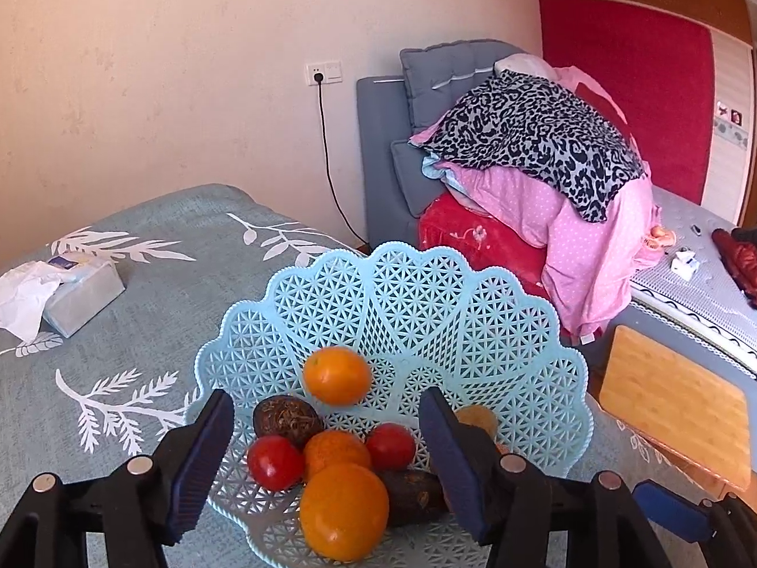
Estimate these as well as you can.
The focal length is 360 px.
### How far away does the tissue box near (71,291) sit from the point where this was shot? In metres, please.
Its depth is about 0.287 m.

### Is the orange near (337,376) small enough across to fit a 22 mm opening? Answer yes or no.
No.

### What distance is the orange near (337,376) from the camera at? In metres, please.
Roughly 0.196 m.

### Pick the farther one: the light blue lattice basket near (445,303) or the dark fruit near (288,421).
The light blue lattice basket, I'd say.

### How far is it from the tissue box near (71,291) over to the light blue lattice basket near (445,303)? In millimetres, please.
Estimated: 340 mm.

